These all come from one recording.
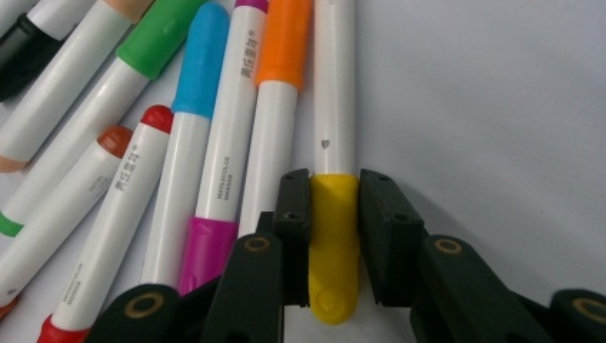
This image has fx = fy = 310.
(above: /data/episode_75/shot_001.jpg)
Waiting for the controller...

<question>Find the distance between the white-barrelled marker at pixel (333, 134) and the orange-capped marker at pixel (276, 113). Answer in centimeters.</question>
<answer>Straight line: 2.3 cm.</answer>
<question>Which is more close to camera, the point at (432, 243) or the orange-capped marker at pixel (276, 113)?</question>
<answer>The point at (432, 243) sits closer.</answer>
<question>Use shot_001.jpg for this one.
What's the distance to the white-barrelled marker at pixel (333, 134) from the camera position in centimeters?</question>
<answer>11.2 cm, roughly.</answer>
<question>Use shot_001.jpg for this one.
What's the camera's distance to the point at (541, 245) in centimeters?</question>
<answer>Approximately 9.8 cm.</answer>
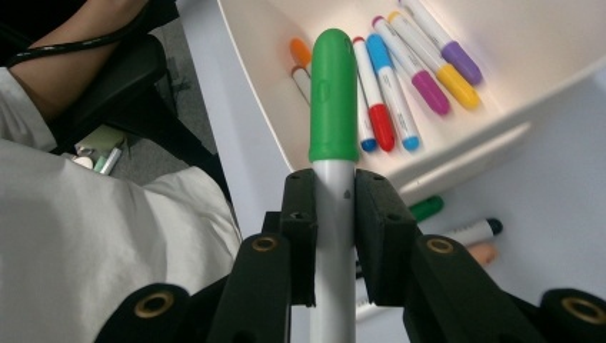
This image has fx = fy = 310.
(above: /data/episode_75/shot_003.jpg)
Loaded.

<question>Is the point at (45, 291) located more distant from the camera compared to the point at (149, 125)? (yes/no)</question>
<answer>no</answer>
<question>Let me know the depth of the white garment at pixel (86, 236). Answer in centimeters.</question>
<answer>Somewhere near 38.1 cm.</answer>
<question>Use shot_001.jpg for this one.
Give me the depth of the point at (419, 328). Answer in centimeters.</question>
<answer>Roughly 7.0 cm from the viewpoint.</answer>
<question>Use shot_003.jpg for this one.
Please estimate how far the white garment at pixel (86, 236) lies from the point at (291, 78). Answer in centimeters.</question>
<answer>Straight line: 31.6 cm.</answer>
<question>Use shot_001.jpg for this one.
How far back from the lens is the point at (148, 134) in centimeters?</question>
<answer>The point at (148, 134) sits about 12.2 cm away.</answer>
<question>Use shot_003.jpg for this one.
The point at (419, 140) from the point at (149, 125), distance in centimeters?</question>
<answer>roughly 45.9 cm</answer>
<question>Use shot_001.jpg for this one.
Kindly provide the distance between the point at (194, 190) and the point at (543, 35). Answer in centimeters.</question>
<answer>roughly 13.7 cm</answer>
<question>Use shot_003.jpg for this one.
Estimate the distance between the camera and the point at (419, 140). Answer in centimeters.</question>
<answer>The point at (419, 140) sits about 28.4 cm away.</answer>
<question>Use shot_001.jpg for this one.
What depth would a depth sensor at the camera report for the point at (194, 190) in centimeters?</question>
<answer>Roughly 11.9 cm from the viewpoint.</answer>
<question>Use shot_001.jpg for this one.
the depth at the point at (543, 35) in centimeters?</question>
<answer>About 10.7 cm from the camera.</answer>
